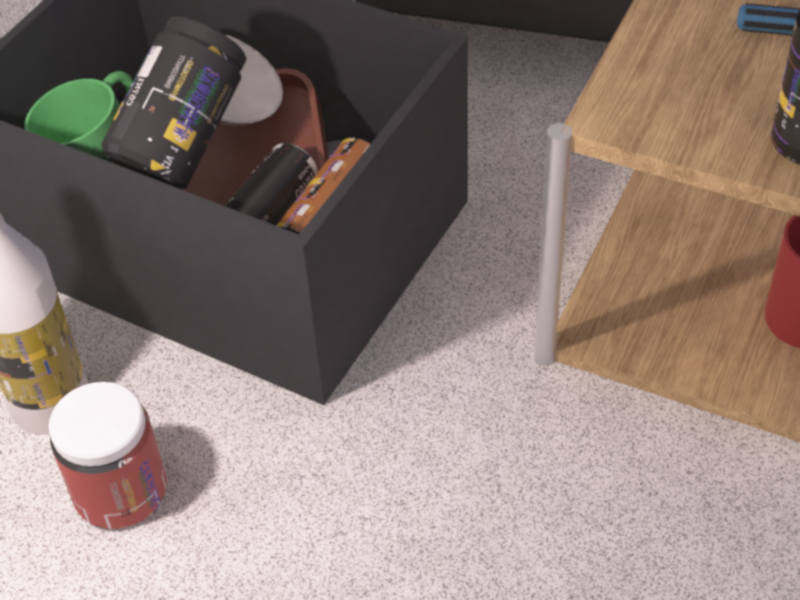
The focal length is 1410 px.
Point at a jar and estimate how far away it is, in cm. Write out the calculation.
Location: (175, 102)
Opposite edges: (140, 173), (212, 28)
Apparent size = sqrt((212 - 140)^2 + (173 - 28)^2) = 162 px
Physical size ≈ 14.5 cm
Distance = focal length * physical size / apparent size = 1410 * 14.5 / 162 = 126.2 cm
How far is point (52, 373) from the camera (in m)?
1.258
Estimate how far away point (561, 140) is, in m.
1.123
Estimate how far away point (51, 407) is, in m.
1.287
